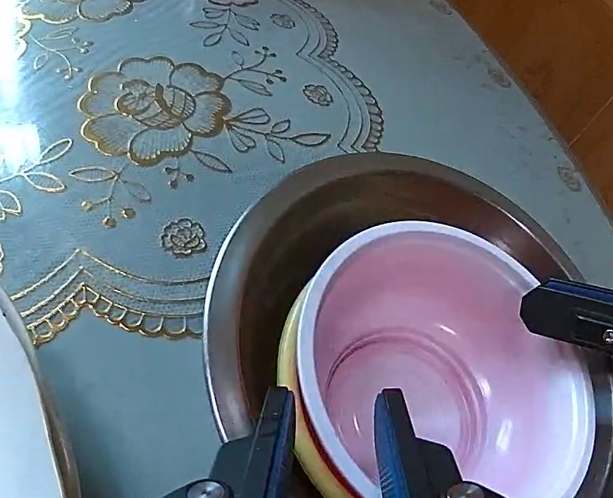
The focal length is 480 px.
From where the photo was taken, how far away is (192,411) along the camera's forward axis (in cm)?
17.2

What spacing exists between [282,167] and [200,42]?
12.1 cm

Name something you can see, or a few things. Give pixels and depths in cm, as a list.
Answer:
- tabletop (180, 44): 29.2 cm
- steel basin (273, 216): 16.0 cm
- nested pink-lined plastic bowl (445, 379): 17.9 cm

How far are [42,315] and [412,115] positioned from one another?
10.53 inches

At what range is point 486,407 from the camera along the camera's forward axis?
17.5 centimetres

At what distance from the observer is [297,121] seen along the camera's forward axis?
282 millimetres

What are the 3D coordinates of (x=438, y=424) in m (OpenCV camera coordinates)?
(0.051, 0.068, 0.172)

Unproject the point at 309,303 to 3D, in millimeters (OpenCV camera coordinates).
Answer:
(1, 16, 138)

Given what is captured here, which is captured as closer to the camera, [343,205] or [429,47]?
[343,205]

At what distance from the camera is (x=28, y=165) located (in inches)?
8.13

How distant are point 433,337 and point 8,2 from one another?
14.22 inches

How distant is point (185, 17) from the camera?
1.023ft

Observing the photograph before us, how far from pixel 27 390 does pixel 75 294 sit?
0.078 meters

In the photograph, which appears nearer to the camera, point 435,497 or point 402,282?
point 435,497

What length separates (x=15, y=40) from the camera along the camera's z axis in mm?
251

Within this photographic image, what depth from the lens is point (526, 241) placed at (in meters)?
0.198

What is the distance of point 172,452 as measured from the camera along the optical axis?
161mm
